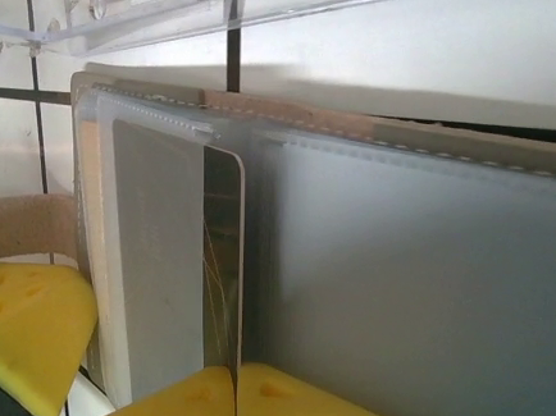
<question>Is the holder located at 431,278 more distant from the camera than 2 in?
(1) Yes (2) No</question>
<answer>1</answer>
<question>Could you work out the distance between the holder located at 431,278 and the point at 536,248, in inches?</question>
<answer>0.6 in</answer>
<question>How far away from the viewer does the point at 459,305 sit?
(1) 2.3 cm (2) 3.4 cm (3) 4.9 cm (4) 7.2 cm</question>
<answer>4</answer>
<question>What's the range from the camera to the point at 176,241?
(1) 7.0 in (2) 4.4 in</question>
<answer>2</answer>
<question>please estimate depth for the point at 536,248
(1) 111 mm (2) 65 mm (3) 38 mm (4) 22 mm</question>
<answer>2</answer>
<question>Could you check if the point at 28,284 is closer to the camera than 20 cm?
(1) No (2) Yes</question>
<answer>2</answer>
